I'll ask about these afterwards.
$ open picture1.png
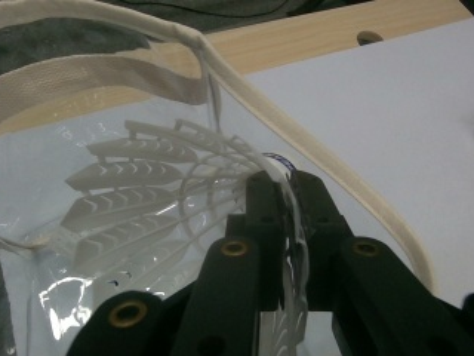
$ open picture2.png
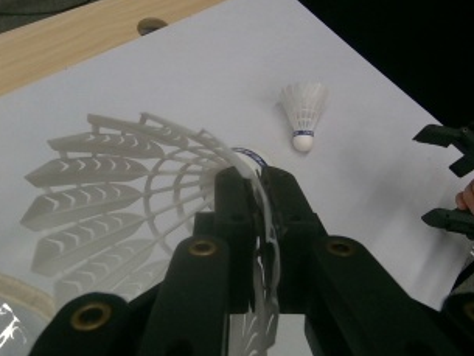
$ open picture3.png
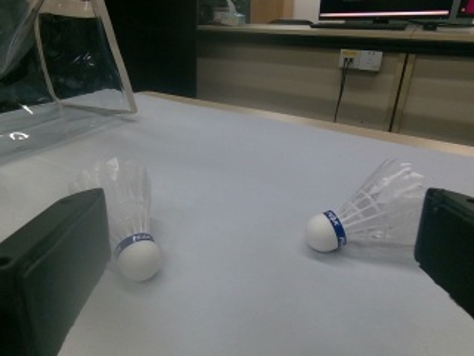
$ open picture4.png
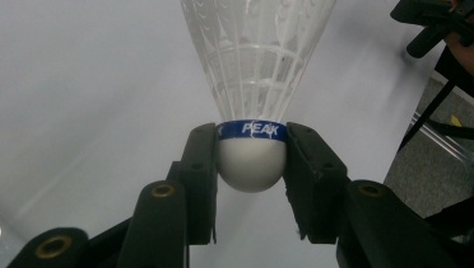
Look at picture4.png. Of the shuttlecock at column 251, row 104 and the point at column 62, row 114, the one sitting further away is the point at column 62, row 114.
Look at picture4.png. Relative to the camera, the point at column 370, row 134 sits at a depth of 307mm.
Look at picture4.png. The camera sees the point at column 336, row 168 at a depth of 76mm.
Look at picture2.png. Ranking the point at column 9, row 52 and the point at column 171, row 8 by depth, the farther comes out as the point at column 171, row 8.
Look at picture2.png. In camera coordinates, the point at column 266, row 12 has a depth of 541mm.
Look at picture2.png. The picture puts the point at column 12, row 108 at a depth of 344mm.
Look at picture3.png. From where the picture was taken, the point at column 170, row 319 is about 177mm away.
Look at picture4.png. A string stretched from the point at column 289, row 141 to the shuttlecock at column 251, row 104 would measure 18mm.
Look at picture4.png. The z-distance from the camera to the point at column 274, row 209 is 244mm.
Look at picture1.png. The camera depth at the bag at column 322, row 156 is 171mm.
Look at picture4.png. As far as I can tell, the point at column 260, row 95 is 91mm from the camera.
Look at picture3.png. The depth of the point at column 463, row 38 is 1096mm.
